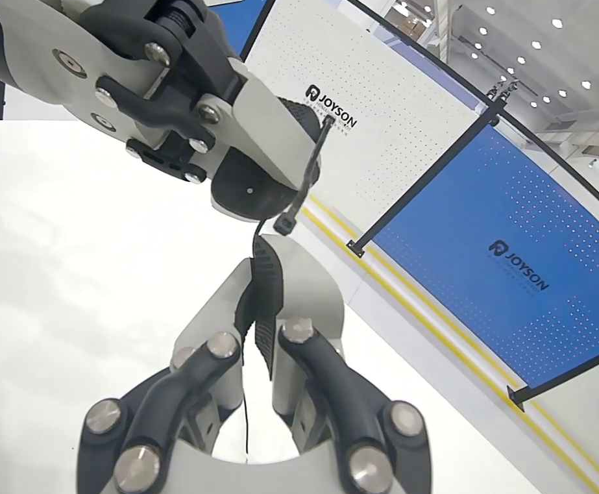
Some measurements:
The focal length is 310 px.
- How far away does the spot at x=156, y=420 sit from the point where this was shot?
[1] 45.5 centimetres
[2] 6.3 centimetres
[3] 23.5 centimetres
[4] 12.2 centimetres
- [2]
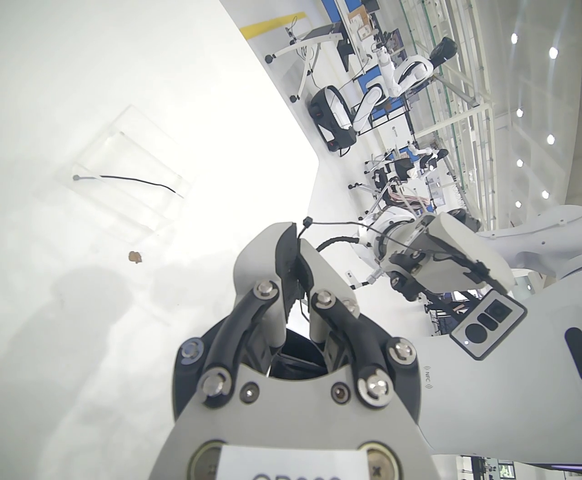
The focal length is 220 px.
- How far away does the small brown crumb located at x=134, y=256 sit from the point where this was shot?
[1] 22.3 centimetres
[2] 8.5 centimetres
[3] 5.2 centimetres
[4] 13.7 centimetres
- [1]
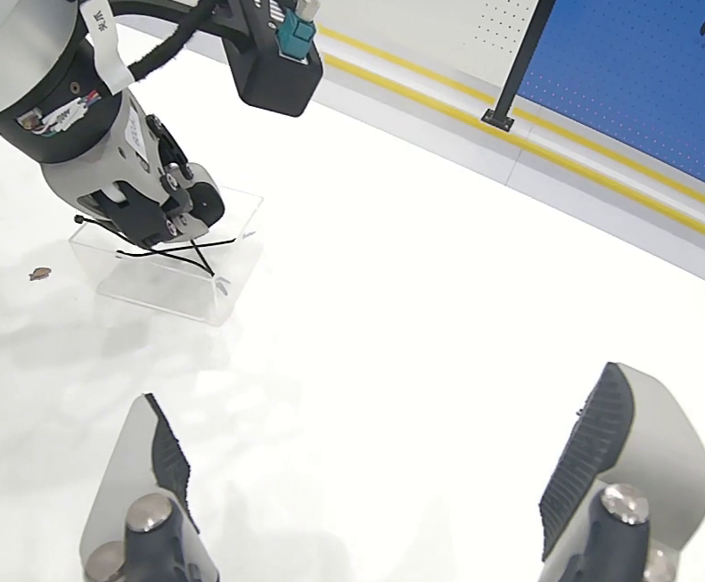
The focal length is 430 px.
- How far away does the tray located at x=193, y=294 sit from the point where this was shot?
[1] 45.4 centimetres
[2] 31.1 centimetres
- [2]
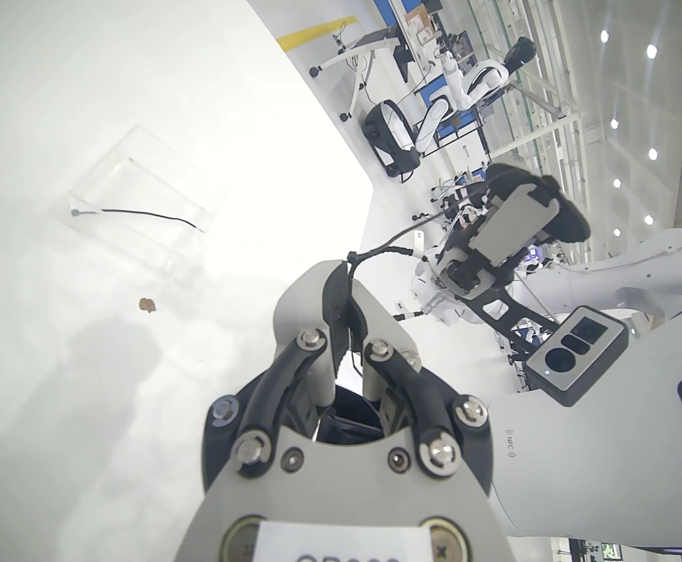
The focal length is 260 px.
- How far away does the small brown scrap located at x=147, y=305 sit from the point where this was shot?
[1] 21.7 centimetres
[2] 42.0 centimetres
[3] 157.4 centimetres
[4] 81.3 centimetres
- [1]
